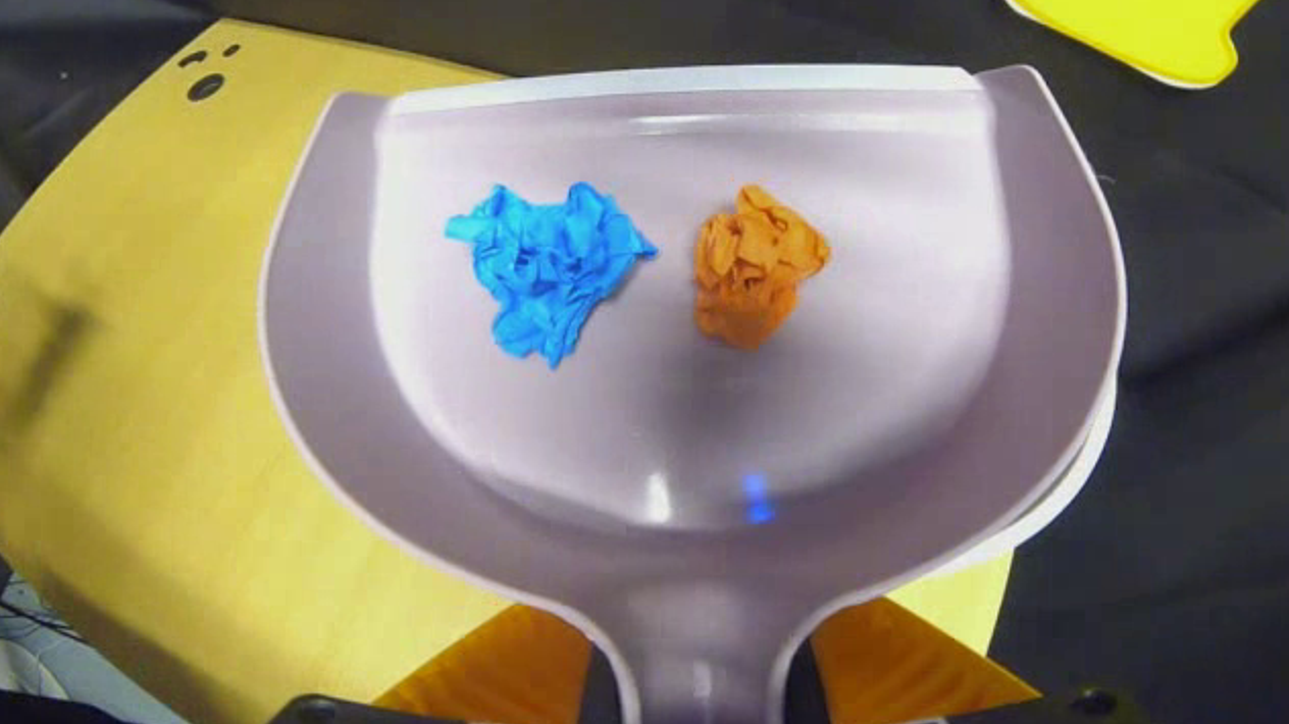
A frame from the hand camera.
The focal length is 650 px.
Can I get the width of the orange paper scrap at (761, 249) in mm? Format: JSON
Answer:
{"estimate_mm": 28}
